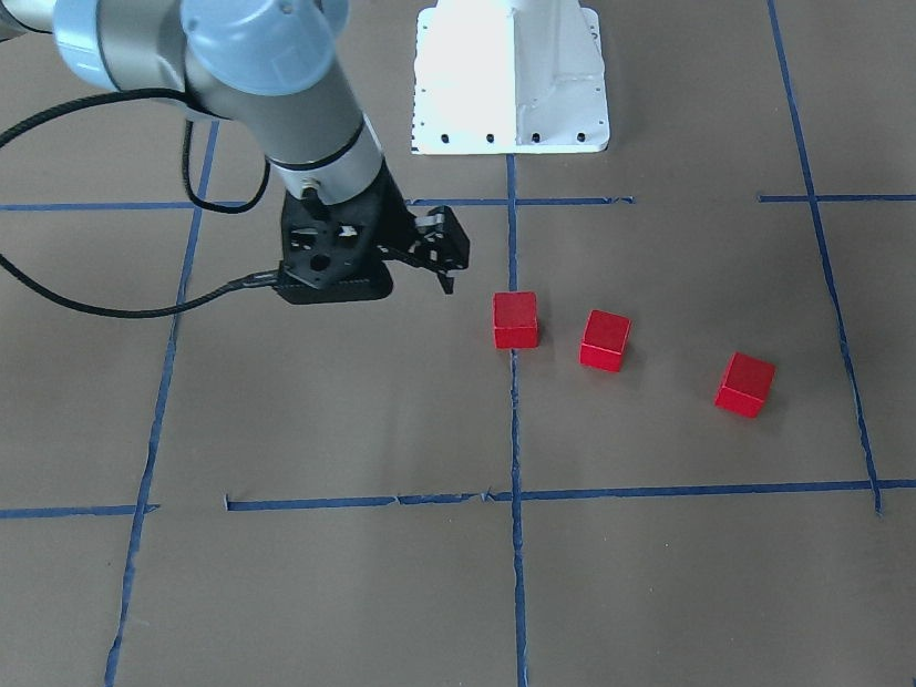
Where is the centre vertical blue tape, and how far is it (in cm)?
(522, 639), 77.6 cm
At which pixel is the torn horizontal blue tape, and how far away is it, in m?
(311, 503), 0.820 m
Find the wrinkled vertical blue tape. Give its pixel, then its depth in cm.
(820, 238), 99.7 cm
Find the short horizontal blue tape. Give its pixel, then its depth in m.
(71, 510), 0.809 m
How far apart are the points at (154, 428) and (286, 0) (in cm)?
56.7
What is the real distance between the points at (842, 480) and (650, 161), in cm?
48.9
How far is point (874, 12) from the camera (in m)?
1.180
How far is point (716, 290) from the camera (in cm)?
95.7
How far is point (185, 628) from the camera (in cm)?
76.4
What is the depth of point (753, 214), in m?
1.008
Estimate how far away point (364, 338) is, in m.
0.906
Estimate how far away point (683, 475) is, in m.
0.851
